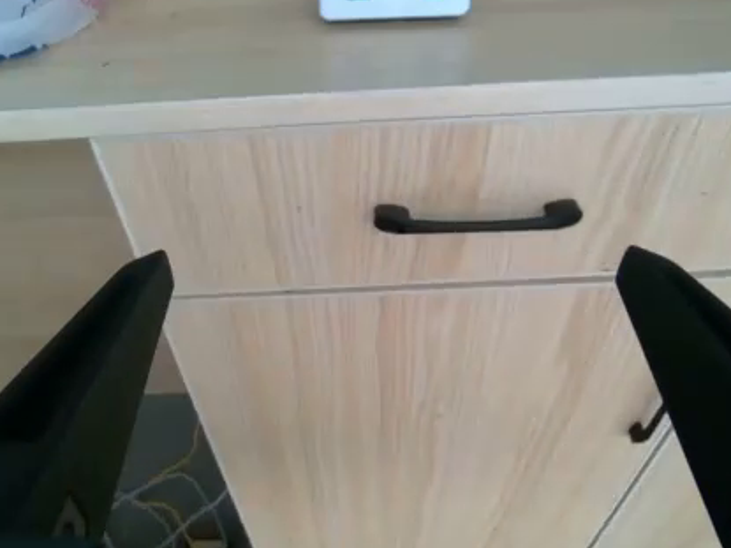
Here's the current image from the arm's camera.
Between point (312,501) and point (518,249), the nearer to the camera turns out to be point (518,249).
Point (552,249) appears at a camera distance of 40.6 centimeters.
The nearer to the camera, of point (242,57) and point (694,372), is point (694,372).
